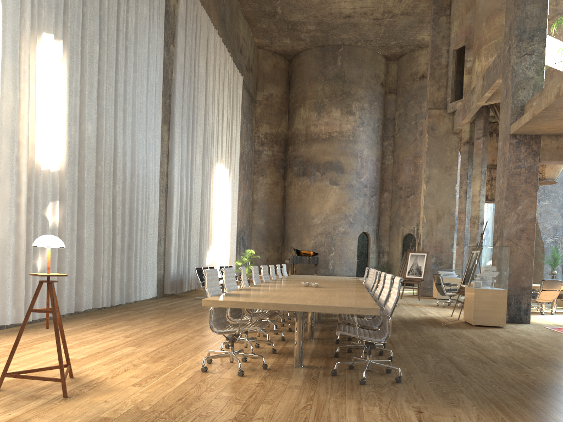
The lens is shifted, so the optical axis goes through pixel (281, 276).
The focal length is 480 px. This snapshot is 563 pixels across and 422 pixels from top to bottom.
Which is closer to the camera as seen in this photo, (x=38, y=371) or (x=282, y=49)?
(x=38, y=371)

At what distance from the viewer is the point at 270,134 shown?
24.7 metres

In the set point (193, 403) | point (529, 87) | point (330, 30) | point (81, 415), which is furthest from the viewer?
point (330, 30)

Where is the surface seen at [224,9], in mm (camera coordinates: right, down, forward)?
(-2083, -9768, 17687)

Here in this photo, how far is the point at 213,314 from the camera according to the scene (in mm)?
4778

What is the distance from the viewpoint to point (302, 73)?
24.2 m

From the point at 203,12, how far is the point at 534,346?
1334 centimetres

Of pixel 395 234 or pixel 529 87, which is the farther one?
pixel 395 234

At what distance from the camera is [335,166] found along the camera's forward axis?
2357 centimetres

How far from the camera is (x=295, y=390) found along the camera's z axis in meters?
4.28

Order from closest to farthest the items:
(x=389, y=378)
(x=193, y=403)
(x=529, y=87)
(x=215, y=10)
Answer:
(x=193, y=403)
(x=389, y=378)
(x=529, y=87)
(x=215, y=10)

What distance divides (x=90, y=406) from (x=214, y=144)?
14.1 metres

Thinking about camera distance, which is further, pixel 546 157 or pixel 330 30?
pixel 330 30

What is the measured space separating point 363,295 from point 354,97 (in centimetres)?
2016

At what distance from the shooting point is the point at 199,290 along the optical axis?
15.6 m

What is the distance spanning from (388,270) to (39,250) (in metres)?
19.2

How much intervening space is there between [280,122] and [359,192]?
220 inches

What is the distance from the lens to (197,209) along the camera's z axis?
587 inches

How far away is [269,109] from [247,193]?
191 inches

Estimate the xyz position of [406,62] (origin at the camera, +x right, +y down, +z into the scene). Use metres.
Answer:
(6.22, -10.69, 24.12)

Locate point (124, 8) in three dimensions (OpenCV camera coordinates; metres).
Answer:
(-3.14, -5.36, 9.67)

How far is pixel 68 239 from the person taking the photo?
8108 mm

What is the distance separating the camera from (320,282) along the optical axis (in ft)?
28.2
